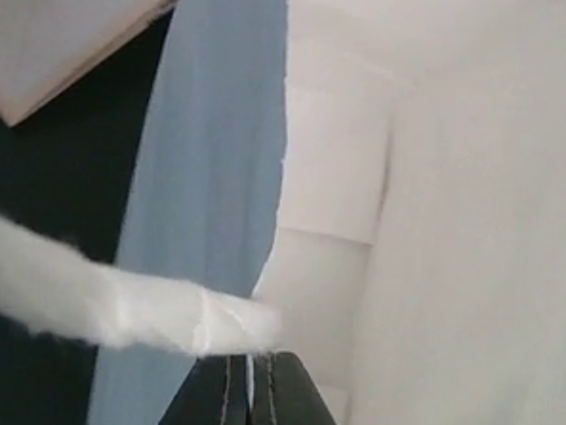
Operator: distance camera the point at column 94, row 183
Give it in cm.
Robot: 43.3 cm
Operator: Is it the case that the point at column 151, row 69 is closer to the camera than the point at column 48, row 424? (Y/N)
Robot: N
Operator: Of the point at column 136, row 117 and the point at column 286, row 395, which is a longer way from the camera?
Robot: the point at column 136, row 117
Operator: For my depth test, please say which of the point at column 44, row 115 and the point at column 368, row 182 is the farther object.
Robot: the point at column 44, row 115
